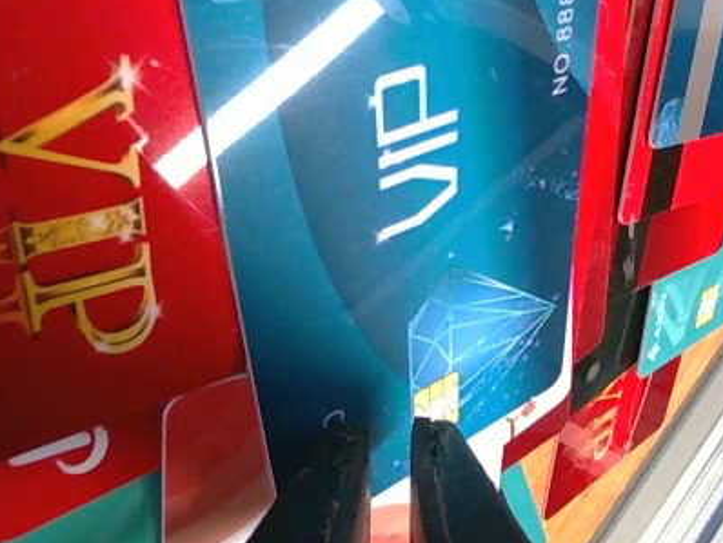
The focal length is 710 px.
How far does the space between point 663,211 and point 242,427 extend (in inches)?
3.77

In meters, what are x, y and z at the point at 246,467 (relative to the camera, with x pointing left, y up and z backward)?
(0.014, -0.024, -0.091)

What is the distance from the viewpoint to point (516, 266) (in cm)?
10.5

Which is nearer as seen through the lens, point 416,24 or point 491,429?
point 416,24

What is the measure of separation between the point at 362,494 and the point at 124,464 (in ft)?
0.089

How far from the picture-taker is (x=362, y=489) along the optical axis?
0.086 m

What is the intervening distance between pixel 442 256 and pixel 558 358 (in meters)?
0.042

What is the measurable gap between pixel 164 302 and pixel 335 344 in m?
0.024

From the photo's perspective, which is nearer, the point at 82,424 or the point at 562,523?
the point at 82,424

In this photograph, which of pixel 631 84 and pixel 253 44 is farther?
pixel 631 84

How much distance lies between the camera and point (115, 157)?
62 mm

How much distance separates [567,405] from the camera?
0.135m

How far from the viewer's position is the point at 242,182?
7.1 cm

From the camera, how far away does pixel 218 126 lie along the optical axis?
0.066m

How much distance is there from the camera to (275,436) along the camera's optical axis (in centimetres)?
9.1

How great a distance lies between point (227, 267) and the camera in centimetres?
7.5

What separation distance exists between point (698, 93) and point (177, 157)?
0.341 feet

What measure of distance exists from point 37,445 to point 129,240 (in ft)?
0.075

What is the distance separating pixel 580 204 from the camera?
11.7 centimetres

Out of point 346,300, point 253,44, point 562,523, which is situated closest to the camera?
point 253,44

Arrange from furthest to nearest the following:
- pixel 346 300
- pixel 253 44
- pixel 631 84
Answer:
pixel 631 84
pixel 346 300
pixel 253 44

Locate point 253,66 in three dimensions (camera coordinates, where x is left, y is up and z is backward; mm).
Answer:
(10, 19, -65)

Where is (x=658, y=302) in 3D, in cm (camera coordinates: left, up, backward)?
(-6.6, -0.7, -15.7)
